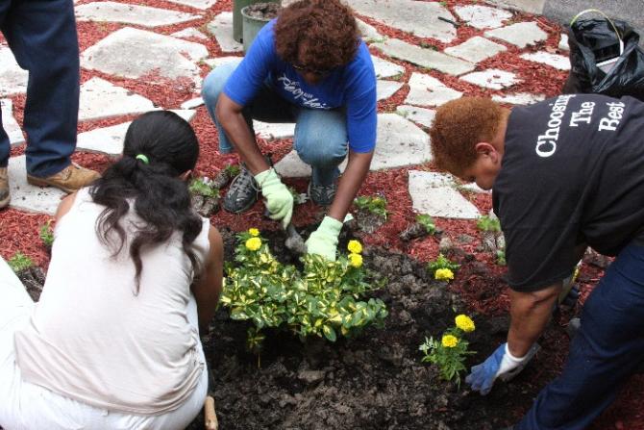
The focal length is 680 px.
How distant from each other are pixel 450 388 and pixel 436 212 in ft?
4.06

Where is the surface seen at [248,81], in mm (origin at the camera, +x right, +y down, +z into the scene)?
(-338, -615, 3131)

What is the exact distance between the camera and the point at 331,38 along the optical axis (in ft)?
8.89

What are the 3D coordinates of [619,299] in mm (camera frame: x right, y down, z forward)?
(916, 260, 2096)

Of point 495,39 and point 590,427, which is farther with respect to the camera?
point 495,39

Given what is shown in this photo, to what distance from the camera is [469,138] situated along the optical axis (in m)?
2.17

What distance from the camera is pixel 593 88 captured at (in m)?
3.32

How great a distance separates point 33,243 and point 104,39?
2.43 m

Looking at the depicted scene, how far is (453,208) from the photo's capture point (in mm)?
3684

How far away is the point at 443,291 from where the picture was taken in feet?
10.1

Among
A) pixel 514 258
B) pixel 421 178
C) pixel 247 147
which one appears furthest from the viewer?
pixel 421 178

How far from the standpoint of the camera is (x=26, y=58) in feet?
10.7

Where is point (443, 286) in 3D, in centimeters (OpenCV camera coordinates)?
(56, 32, 311)

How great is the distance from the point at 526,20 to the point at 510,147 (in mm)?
4675

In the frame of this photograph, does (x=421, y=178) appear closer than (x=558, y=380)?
No

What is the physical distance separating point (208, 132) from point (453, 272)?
1801 millimetres

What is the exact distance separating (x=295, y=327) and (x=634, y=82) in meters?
2.07

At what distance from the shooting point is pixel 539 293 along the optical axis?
2.16m

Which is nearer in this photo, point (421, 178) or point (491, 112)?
point (491, 112)

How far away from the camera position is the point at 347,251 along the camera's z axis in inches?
131

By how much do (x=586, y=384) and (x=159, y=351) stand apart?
1.36m

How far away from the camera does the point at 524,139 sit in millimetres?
2055

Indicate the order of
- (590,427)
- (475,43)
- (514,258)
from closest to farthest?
1. (514,258)
2. (590,427)
3. (475,43)
